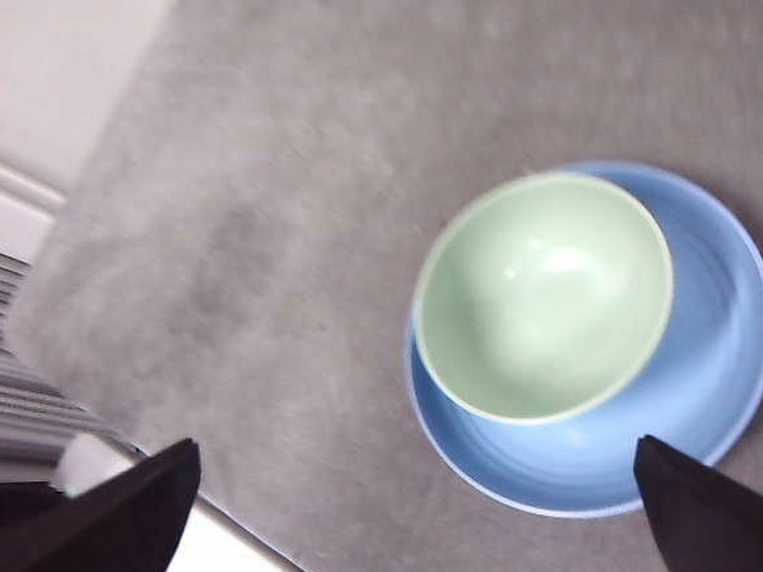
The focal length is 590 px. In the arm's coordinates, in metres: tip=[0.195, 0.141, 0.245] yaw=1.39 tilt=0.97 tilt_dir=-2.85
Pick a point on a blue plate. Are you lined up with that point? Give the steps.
Blue plate: pixel (697, 393)
Going straight down, the gripper lands at: (666, 546)
Error right in the image ≈ 0.029 m
Error up in the image ≈ 0.071 m
Image right, in the arm's axes = (cos(yaw), sin(yaw)) = (cos(1.39), sin(1.39)) = (0.180, 0.984)
Image up, in the arm's axes = (-sin(yaw), cos(yaw)) = (-0.984, 0.180)
Move = error right * image right + error up * image up = 0.029 * (0.180, 0.984) + 0.071 * (-0.984, 0.180) = (-0.065, 0.041) m
New position = tip + move = (0.195, 0.141) + (-0.065, 0.041) = (0.130, 0.182) m
Distance to move = sqrt((-0.065)^2 + 0.041^2) = 0.077 m
Lined up (within 0.02 m)? 0.077 >= 0.02, so no
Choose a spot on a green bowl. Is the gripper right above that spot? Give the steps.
Green bowl: pixel (545, 288)
Going straight down, the gripper lands at: (666, 546)
Error right in the image ≈ -0.042 m
Error up in the image ≈ 0.148 m
Image right, in the arm's axes = (cos(yaw), sin(yaw)) = (cos(1.39), sin(1.39)) = (0.180, 0.984)
Image up, in the arm's axes = (-sin(yaw), cos(yaw)) = (-0.984, 0.180)
Move = error right * image right + error up * image up = -0.042 * (0.180, 0.984) + 0.148 * (-0.984, 0.180) = (-0.153, -0.015) m
New position = tip + move = (0.195, 0.141) + (-0.153, -0.015) = (0.042, 0.126) m
Distance to move = sqrt((-0.153)^2 + (-0.015)^2) = 0.154 m
Lined up (within 0.02 m)? 0.154 >= 0.02, so no
